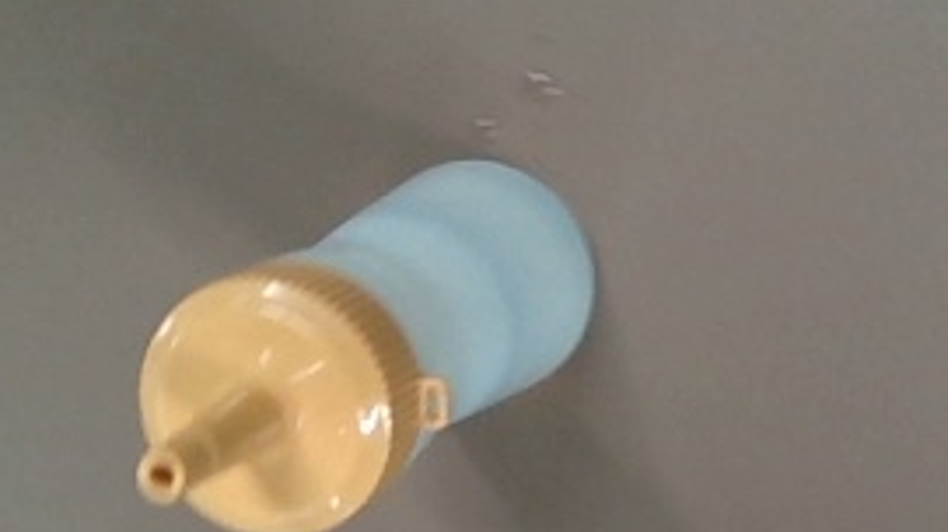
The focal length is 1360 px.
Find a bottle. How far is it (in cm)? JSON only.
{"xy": [299, 379], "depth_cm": 26.4}
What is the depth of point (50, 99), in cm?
42.5
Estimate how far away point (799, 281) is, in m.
0.39
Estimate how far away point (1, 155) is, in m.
0.43
